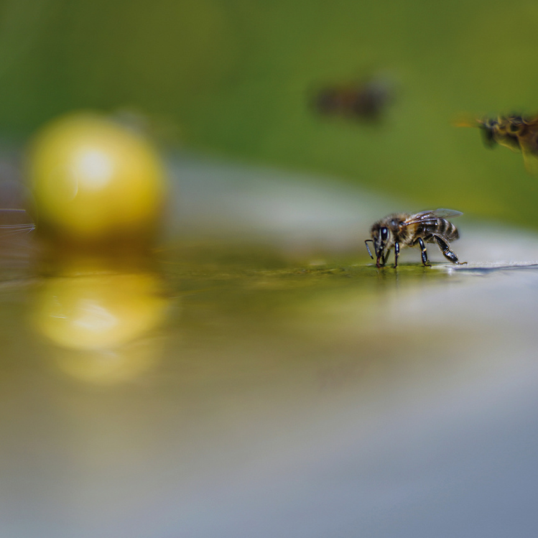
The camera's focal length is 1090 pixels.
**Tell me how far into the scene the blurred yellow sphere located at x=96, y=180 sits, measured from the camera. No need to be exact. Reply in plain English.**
Roughly 19 cm from the viewpoint.

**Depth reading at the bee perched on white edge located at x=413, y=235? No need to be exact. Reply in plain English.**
It's 14 cm away.

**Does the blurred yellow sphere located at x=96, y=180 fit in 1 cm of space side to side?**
nope

